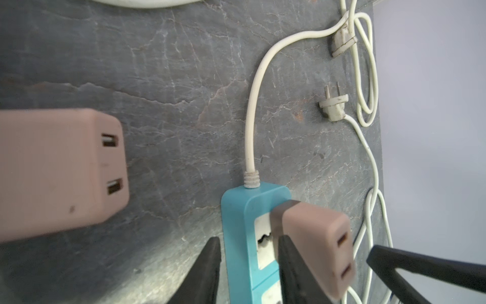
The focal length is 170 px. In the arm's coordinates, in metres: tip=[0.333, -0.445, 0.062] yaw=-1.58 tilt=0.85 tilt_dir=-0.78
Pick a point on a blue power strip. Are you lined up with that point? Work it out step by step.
Blue power strip: at (237, 210)
Spot straight below the gripper: (208, 227)
Gap right in the image ≈ 0.010 m
Gap up in the image ≈ 0.014 m
Image right, in the arm's axes = (cos(yaw), sin(yaw)) = (cos(-1.58), sin(-1.58)) = (-0.009, -1.000)
Image up, in the arm's axes = (-sin(yaw), cos(yaw)) = (1.000, -0.009)
Move = gap right · image right + gap up · image up = 0.010 · (-0.009, -1.000) + 0.014 · (1.000, -0.009) = (0.014, -0.010) m
New position = tip + move = (0.333, -0.445) + (0.014, -0.010) = (0.347, -0.455) m
Length of the move = √(0.014² + (-0.010)²) = 0.017 m
Lined up (within 0.02 m)? 0.017 < 0.02, so yes
